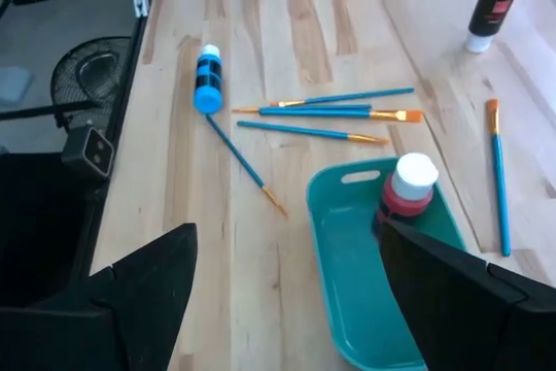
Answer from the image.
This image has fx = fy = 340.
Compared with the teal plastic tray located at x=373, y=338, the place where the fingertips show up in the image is higher.
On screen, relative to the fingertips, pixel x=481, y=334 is lower.
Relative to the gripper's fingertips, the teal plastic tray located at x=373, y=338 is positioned 74 mm right, 150 mm down and 106 mm forward.
